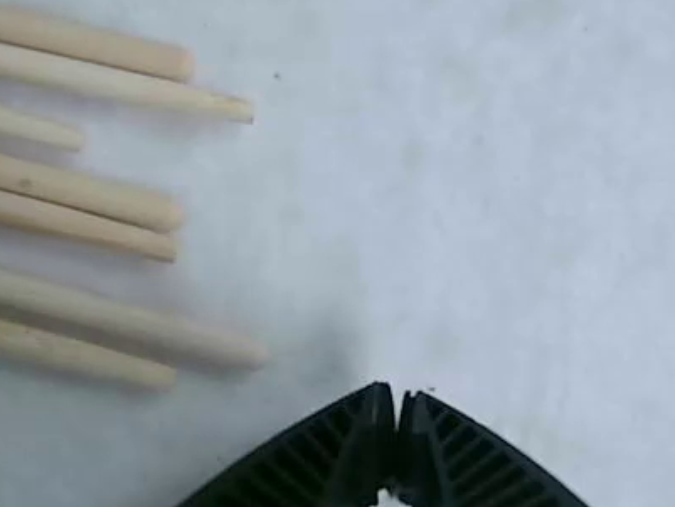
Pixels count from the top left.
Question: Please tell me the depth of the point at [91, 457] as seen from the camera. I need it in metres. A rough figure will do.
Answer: 0.13 metres.

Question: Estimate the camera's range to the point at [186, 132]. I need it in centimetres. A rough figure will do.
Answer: 14 centimetres.

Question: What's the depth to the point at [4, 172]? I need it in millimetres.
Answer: 131 millimetres.

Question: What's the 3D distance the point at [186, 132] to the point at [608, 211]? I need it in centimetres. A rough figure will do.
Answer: 9 centimetres.

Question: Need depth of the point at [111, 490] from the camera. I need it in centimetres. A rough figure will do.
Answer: 13 centimetres.

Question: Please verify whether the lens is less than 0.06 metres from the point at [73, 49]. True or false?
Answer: False.

